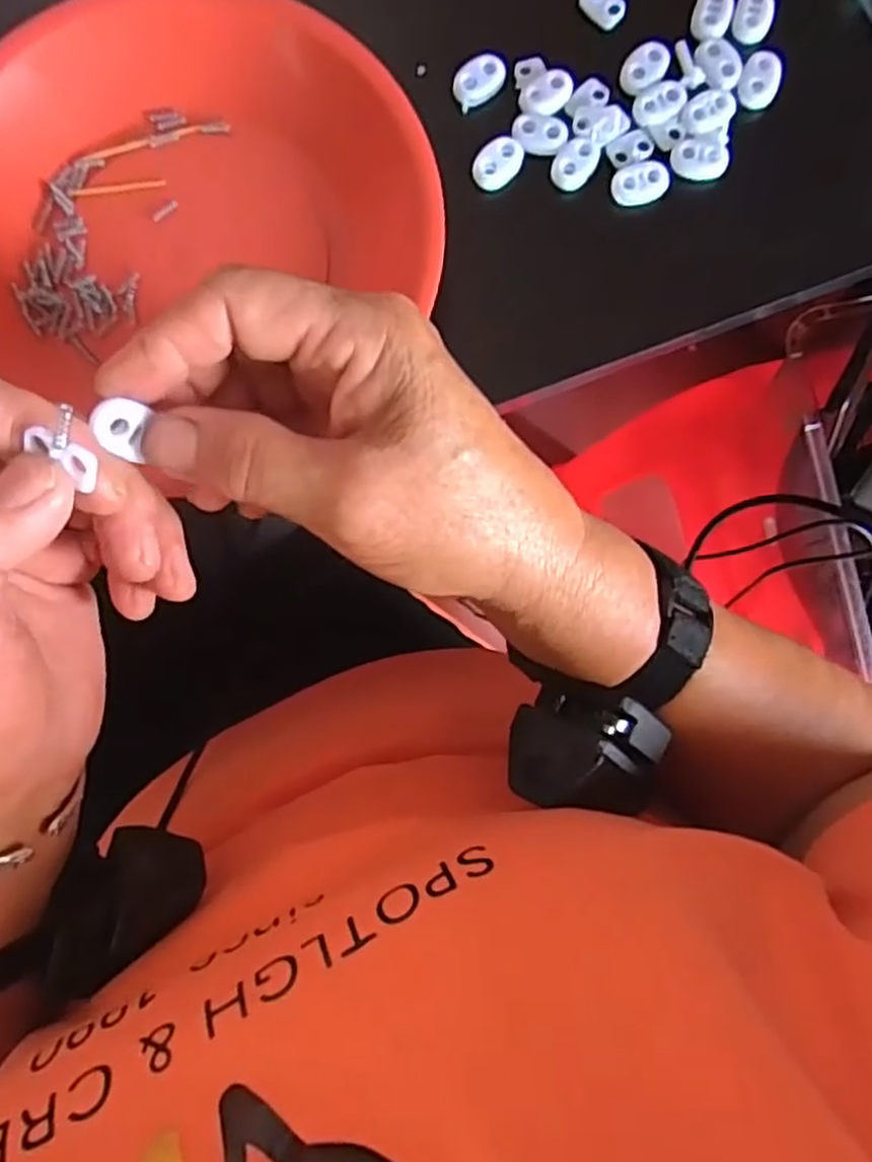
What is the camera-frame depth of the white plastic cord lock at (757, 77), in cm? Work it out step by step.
Edges: (770, 51), (749, 111)
Physical size parallel to the image plane ≈ 2.6 cm
Size in the image = √((770 - 749)² + (111 - 51)²) = 64 px
Focal length ≈ 760 px
Distance from the camera = focal length × physical size / size in the image = 760 × 2.6 / 64 = 30.9 cm
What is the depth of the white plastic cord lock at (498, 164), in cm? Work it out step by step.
Edges: (519, 141), (476, 185)
Physical size parallel to the image plane ≈ 2.5 cm
Size in the image = √((519 - 476)² + (185 - 141)²) = 62 px
Distance from the camera = focal length × physical size / size in the image = 760 × 2.5 / 62 = 30.6 cm
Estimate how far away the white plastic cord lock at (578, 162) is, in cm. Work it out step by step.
Edges: (591, 140), (557, 189)
Physical size parallel to the image plane ≈ 2.4 cm
Size in the image = √((591 - 557)² + (189 - 140)²) = 60 px
Distance from the camera = focal length × physical size / size in the image = 760 × 2.4 / 60 = 30.4 cm
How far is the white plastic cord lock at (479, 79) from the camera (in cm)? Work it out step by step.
Edges: (453, 97), (505, 64)
Physical size parallel to the image plane ≈ 2.5 cm
Size in the image = √((505 - 453)² + (97 - 64)²) = 62 px
Distance from the camera = focal length × physical size / size in the image = 760 × 2.5 / 62 = 30.6 cm
